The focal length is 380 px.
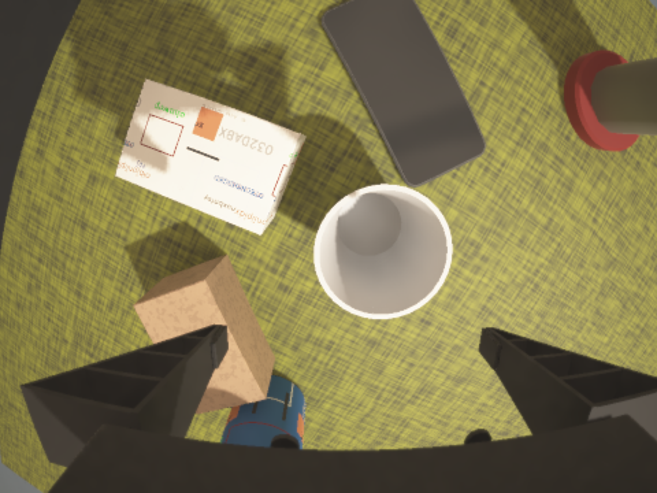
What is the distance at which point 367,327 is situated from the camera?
0.316 meters

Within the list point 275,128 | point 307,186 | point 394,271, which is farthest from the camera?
point 307,186

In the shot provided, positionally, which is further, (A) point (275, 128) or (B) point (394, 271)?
(B) point (394, 271)

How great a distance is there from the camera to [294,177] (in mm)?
283

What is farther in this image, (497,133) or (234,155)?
(497,133)

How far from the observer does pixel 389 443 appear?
1.157 feet

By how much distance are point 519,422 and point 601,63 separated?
0.366 metres

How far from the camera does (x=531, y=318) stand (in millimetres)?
316

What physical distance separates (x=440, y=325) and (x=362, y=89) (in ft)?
0.669

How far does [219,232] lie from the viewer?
0.295 m

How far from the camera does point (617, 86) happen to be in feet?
0.679

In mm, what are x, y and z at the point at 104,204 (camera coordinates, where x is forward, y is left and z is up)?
(288, 193, 36)

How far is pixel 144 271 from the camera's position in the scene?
30.4cm

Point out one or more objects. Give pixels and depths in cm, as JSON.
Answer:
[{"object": "phone", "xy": [405, 86], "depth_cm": 25.7}, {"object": "cup", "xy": [382, 251], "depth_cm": 29.4}, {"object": "box", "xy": [208, 156], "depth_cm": 22.0}]

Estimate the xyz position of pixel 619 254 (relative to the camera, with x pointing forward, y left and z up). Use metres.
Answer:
(0.299, -0.287, -0.007)

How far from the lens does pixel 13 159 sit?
45.4 centimetres

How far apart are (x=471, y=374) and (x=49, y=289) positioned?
42.4 centimetres

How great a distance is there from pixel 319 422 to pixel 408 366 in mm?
104
